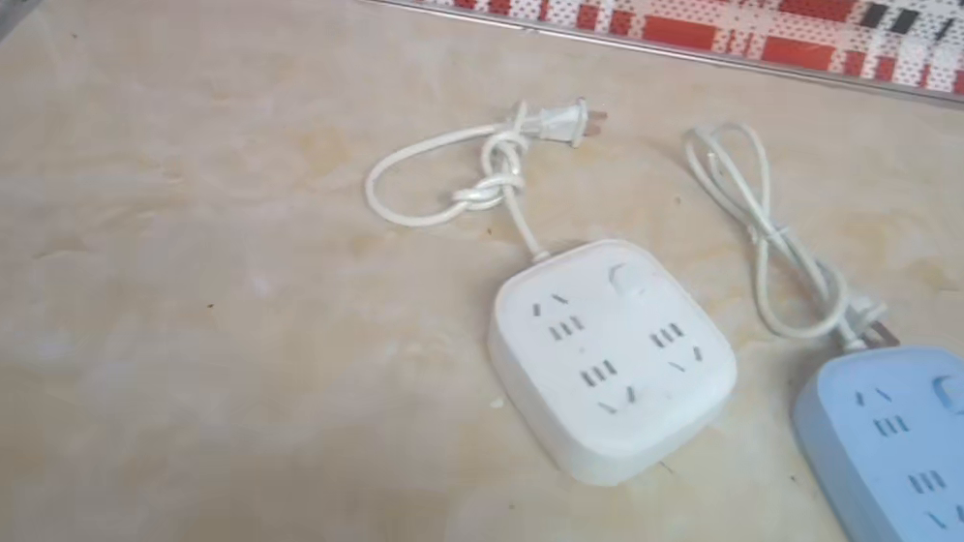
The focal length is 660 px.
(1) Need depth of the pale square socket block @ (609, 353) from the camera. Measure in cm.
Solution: Maybe 29.5 cm.
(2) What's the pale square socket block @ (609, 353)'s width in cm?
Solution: It's about 10.0 cm across.
